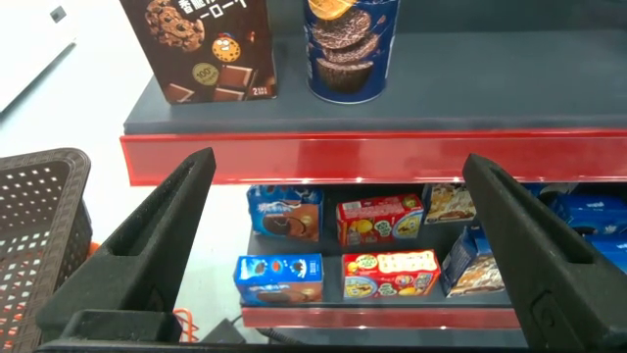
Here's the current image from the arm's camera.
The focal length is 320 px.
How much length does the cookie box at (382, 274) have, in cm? 14.3cm
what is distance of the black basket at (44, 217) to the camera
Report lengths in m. 0.329m
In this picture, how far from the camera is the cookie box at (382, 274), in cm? 47.4cm
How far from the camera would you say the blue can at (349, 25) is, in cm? 19.9cm
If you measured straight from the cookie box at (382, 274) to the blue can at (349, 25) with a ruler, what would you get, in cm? 37.0cm
